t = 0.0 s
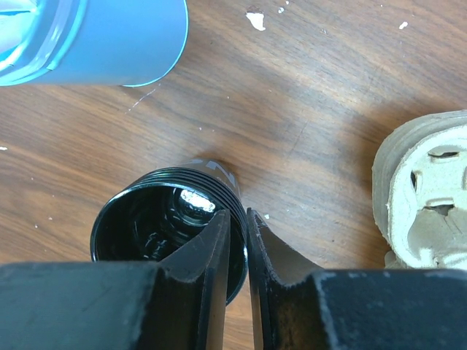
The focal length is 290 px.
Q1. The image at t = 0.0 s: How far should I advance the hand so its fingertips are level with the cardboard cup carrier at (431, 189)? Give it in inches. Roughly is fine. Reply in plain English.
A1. The cardboard cup carrier at (431, 189): 2 inches.

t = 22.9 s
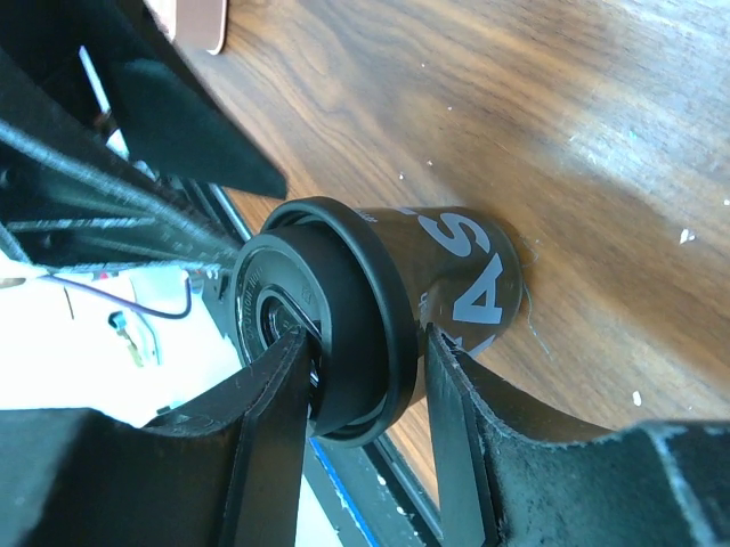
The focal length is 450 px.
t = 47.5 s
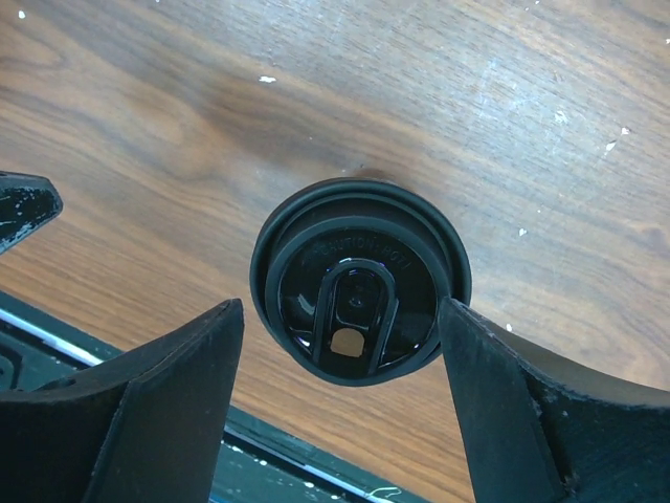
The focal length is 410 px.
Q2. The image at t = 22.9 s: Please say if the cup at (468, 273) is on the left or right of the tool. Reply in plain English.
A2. Pretty sure it's right.

